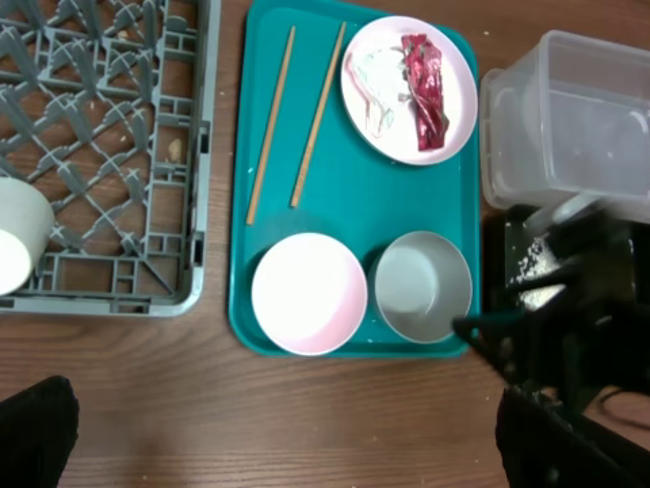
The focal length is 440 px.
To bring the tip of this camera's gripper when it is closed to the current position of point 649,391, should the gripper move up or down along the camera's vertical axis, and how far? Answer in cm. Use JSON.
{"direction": "down", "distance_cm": 5.4}

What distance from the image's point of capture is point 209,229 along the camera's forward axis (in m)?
0.457

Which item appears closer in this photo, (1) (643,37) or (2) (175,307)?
(2) (175,307)

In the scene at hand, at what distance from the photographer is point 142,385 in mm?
417

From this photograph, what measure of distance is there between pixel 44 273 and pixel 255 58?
31.5 cm

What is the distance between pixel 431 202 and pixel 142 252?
0.342m

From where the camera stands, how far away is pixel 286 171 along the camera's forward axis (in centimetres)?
49.1

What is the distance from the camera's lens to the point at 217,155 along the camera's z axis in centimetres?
46.8

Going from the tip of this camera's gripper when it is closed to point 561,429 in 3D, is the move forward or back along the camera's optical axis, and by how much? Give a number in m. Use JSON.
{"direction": "back", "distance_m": 0.017}

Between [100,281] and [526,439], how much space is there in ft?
1.348

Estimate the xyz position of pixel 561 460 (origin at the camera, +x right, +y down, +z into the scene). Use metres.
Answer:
(0.040, 0.037, 0.078)

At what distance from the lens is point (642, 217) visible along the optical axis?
62.5cm

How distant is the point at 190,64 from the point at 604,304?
1.415ft

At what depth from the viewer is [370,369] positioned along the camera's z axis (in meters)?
0.504

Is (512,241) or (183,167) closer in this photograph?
(183,167)

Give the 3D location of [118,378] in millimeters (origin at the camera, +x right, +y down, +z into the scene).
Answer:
(-201, 131, 410)

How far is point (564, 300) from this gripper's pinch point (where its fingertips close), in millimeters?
261

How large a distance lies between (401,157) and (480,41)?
230 millimetres

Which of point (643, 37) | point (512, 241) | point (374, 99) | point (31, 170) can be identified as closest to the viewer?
point (31, 170)

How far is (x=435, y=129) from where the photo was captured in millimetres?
551

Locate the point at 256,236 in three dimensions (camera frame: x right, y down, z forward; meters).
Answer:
(-0.074, -0.008, 0.471)

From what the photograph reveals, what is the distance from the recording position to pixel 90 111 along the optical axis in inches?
16.67

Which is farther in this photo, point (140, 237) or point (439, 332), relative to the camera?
point (439, 332)

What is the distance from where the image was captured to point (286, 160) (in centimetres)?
49.3

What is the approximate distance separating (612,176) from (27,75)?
745 mm

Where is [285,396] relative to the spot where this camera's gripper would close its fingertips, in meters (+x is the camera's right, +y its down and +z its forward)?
(-0.034, 0.128, 0.372)

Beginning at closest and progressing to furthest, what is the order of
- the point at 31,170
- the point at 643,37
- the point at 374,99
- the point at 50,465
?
the point at 50,465 → the point at 31,170 → the point at 374,99 → the point at 643,37
